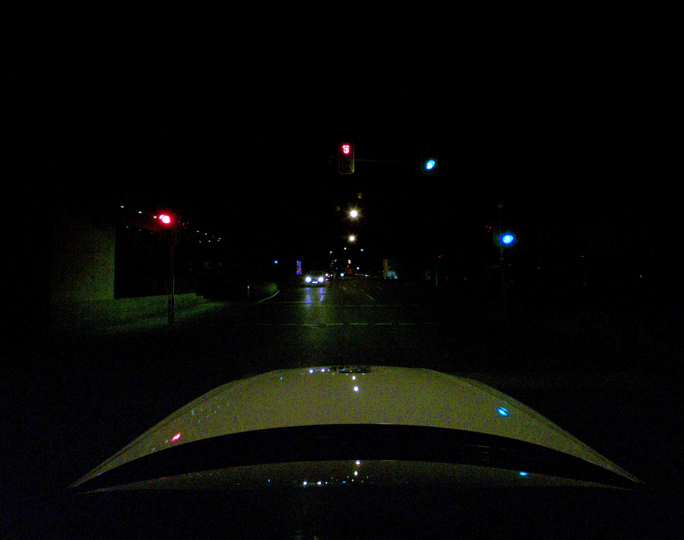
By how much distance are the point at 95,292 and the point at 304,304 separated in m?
6.97

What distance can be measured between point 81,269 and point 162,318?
7.80ft

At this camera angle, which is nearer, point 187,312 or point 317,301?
point 187,312

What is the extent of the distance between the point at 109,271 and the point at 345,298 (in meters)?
9.97

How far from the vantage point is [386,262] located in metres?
32.4

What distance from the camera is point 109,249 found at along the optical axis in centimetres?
723

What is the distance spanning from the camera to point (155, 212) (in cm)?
733

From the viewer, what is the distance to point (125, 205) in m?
6.61

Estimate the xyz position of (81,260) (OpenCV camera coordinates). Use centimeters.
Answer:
(-669, -19, 646)

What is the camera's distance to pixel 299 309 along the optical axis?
10.2 metres

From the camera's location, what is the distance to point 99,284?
22.6ft

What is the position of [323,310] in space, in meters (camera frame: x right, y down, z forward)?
(-0.92, 1.62, 10.02)

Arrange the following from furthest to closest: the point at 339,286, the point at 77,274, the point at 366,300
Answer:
the point at 339,286, the point at 366,300, the point at 77,274

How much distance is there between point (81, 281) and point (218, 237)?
5.14 m

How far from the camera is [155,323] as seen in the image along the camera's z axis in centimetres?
743

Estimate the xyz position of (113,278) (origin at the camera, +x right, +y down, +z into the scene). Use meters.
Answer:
(-6.66, 0.28, 7.29)

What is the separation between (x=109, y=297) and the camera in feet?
23.6

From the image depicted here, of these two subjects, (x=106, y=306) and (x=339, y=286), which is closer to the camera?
(x=106, y=306)

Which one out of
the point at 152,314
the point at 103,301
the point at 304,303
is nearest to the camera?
the point at 103,301

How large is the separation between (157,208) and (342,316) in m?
6.37

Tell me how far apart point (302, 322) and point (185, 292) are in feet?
19.7

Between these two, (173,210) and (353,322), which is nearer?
(353,322)

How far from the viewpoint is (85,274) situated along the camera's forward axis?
6.55 metres
